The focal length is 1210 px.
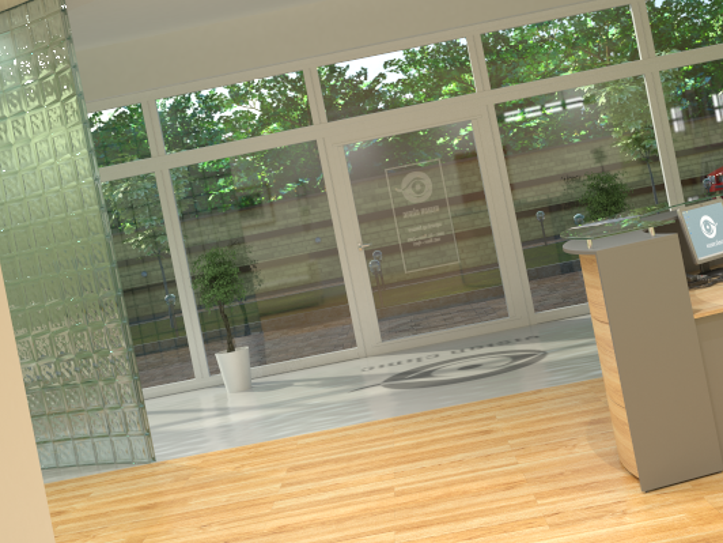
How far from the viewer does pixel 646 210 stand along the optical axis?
6709 millimetres

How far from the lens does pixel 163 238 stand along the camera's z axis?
12.0 m

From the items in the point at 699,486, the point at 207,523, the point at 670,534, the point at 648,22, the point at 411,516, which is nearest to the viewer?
the point at 670,534

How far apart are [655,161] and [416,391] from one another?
406 cm

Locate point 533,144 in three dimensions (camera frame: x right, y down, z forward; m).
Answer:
(1.69, -1.24, 11.82)

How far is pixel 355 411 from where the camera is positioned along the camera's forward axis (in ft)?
29.2

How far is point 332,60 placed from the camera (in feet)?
38.7

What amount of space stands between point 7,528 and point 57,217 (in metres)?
6.04

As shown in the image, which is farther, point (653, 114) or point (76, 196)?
point (653, 114)

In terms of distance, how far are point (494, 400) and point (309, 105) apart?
463 cm

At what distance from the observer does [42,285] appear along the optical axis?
881 cm

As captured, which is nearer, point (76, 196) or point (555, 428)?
point (555, 428)

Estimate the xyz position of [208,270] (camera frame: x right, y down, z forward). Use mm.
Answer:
(-1420, -15, 11191)

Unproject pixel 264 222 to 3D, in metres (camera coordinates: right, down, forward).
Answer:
(-0.96, -0.49, 11.94)

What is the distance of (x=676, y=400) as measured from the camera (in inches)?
210

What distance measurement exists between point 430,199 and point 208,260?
2.28 meters

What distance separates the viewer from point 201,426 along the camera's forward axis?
9.61 meters

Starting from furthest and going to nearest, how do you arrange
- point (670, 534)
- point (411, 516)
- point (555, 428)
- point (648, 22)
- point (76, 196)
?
point (648, 22)
point (76, 196)
point (555, 428)
point (411, 516)
point (670, 534)

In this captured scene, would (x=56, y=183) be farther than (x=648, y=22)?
No

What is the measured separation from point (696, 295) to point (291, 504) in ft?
7.69

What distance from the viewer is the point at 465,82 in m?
11.8

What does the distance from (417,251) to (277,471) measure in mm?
4935

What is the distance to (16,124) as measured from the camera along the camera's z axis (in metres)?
8.72
